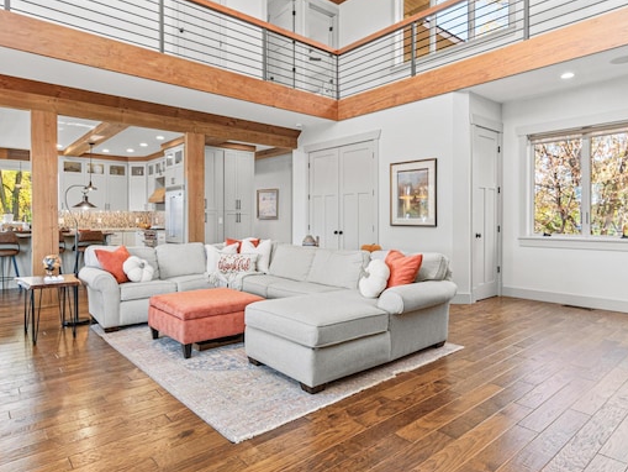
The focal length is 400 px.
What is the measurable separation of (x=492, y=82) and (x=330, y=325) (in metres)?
4.00

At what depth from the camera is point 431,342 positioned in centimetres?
358

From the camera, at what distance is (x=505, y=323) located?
4.57 metres

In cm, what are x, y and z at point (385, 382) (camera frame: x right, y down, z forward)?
(51, 105, 293)

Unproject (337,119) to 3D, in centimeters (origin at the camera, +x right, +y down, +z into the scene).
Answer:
(40, -200, 686)

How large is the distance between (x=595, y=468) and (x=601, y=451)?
20 centimetres

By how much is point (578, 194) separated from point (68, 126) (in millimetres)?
8463

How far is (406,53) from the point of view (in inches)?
270

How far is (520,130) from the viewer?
5.98m

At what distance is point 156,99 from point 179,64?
2.99 ft

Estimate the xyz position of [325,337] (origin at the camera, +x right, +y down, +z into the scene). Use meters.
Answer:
(0.07, 0.67, 2.66)

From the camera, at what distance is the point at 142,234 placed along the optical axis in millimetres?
8993

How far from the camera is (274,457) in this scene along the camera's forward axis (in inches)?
78.2

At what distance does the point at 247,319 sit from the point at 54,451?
1445 mm

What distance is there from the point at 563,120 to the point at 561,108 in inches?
7.2

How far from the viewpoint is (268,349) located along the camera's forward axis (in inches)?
118

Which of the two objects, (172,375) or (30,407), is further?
(172,375)

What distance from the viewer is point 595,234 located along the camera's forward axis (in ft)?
17.8

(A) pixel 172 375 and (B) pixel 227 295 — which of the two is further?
(B) pixel 227 295

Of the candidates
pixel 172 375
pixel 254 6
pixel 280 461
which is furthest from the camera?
pixel 254 6

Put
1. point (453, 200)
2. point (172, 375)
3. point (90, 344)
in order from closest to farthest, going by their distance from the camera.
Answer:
point (172, 375)
point (90, 344)
point (453, 200)

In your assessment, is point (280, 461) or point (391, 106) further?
point (391, 106)

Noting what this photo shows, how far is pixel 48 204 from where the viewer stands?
204 inches
